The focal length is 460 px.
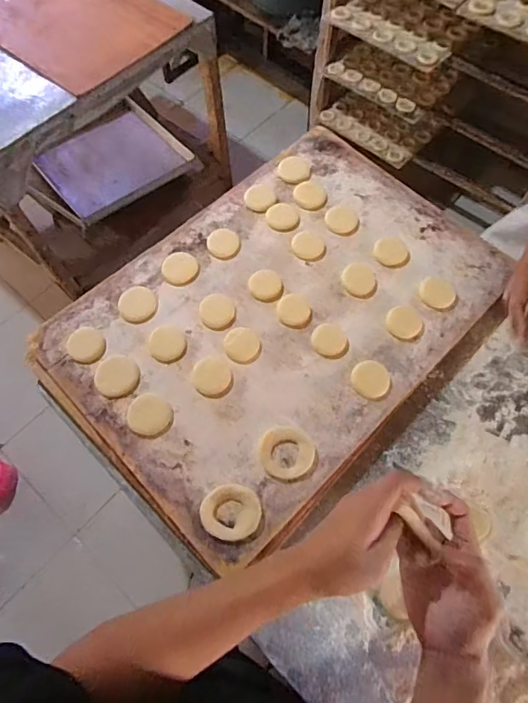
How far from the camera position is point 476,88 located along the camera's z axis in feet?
6.13

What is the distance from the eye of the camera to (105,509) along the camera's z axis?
1.54 meters

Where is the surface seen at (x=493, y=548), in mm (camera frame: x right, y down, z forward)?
(278, 239, 556)

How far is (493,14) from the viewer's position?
1198 mm

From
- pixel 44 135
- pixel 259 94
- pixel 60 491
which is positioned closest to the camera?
pixel 44 135

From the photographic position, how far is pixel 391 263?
2.271 feet

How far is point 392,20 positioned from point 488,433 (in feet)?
4.84

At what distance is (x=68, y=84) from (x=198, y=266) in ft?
2.82

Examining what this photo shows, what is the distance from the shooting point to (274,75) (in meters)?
2.26

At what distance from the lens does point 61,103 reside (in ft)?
3.92

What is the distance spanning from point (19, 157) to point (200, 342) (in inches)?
35.28

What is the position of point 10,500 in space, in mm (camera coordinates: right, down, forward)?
(-822, 485, 1491)

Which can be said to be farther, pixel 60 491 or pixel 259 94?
pixel 259 94

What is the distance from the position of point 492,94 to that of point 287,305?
70.85 inches

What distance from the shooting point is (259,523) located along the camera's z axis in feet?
1.78

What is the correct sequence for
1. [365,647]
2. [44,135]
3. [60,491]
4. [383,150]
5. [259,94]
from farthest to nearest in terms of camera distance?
1. [259,94]
2. [383,150]
3. [60,491]
4. [44,135]
5. [365,647]

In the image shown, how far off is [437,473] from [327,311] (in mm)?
262

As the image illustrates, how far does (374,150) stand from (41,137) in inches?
47.38

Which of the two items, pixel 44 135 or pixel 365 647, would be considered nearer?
pixel 365 647

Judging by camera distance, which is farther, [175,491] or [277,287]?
[277,287]

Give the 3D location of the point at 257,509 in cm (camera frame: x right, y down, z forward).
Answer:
(-0.7, 18.8, 54.5)

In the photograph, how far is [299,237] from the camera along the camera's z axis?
2.330ft

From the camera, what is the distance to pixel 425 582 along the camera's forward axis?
17.37 inches
